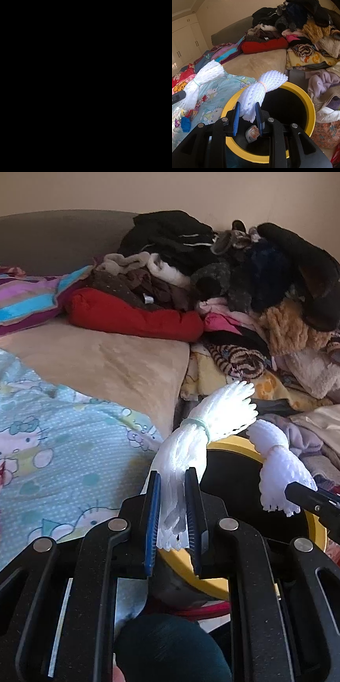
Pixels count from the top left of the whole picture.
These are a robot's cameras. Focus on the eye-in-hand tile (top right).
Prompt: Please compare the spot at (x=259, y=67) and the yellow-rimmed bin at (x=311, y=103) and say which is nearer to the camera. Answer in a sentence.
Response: The spot at (x=259, y=67) and the yellow-rimmed bin at (x=311, y=103) differ in depth, and the closer of them is the yellow-rimmed bin at (x=311, y=103).

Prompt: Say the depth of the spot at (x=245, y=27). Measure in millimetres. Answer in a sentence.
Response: Looking through the camera, the spot at (x=245, y=27) is about 1251 millimetres away.

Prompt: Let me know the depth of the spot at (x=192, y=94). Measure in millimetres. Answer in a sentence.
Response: Seen from the camera, the spot at (x=192, y=94) lies at a depth of 132 millimetres.

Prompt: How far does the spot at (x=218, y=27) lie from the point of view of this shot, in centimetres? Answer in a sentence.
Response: The estimated depth of the spot at (x=218, y=27) from the camera is 168.9 centimetres.

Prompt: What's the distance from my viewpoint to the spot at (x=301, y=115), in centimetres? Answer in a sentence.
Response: The distance from the camera to the spot at (x=301, y=115) is 20.3 centimetres.

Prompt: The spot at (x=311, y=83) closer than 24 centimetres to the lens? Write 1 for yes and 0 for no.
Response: 0

